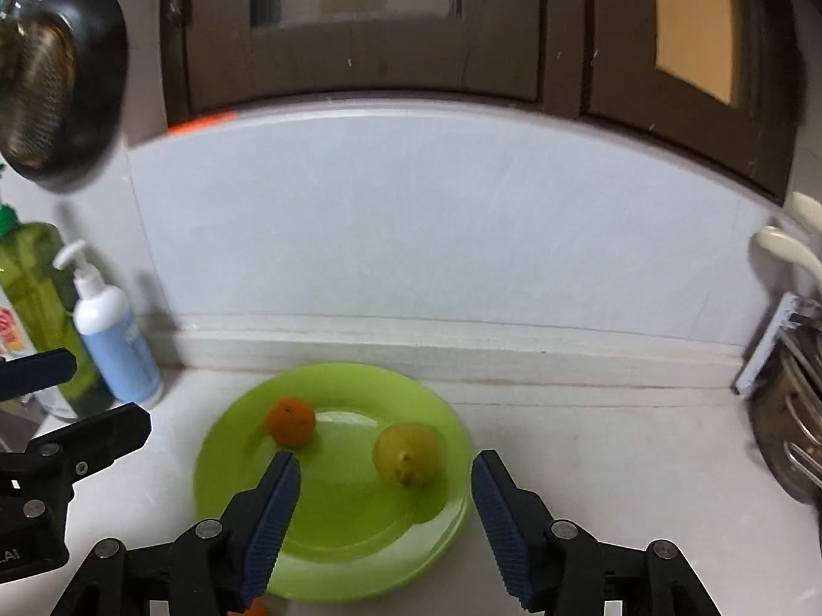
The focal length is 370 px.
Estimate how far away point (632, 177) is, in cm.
22.7
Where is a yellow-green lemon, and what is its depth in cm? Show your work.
Pixel: (406, 454)
Opposite edges: (372, 454), (441, 454)
Size in the image = 441 - 372 = 69 px
Physical size ~ 4.9 cm
Distance from the camera = focal length * physical size / size in the image = 370 * 4.9 / 69 = 26.3 cm
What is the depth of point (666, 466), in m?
0.27
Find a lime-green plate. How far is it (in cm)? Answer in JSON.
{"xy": [332, 569], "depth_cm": 21.4}
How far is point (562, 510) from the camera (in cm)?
25.4
